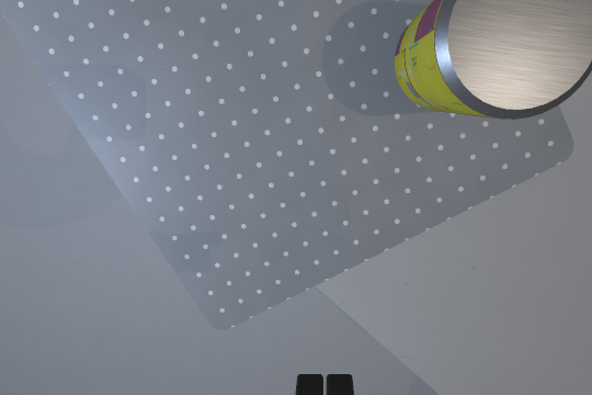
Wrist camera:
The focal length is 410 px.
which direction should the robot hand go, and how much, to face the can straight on right by 6.8 cm and up by 10.0 cm
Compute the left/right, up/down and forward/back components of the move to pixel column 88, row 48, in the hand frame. left by 16.1 cm, up by 12.0 cm and forward by 18.9 cm
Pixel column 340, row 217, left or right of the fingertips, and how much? right by 1.1 cm
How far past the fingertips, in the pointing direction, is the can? ~6.2 cm
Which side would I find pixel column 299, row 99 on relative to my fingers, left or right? left
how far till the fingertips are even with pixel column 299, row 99 ~18.7 cm
